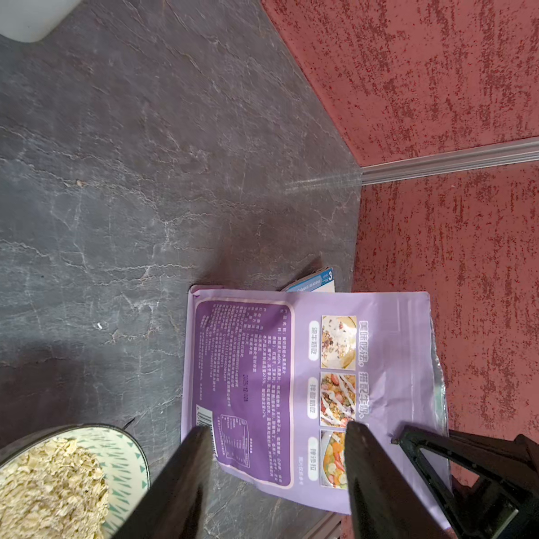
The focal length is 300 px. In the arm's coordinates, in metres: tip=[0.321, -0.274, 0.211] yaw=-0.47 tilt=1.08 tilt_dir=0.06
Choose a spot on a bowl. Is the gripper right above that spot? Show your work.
Bowl: pixel (107, 440)
Spot straight below the gripper: (25, 350)
Gap right in the image ≈ 0.027 m
Gap up in the image ≈ -0.055 m
Image right, in the arm's axes = (cos(yaw), sin(yaw)) = (cos(-0.47), sin(-0.47)) = (0.892, -0.453)
Image up, in the arm's axes = (-sin(yaw), cos(yaw)) = (0.453, 0.892)
Move = gap right × image right + gap up × image up = 0.027 × (0.892, -0.453) + (-0.055) × (0.453, 0.892) = (-0.001, -0.061) m
Goal = tip + move = (0.321, -0.274) + (-0.001, -0.061) = (0.320, -0.335) m
Distance to move = √((-0.001)² + (-0.061)²) = 0.061 m
Lined up (within 0.02 m)? 0.061 ≥ 0.02, so no
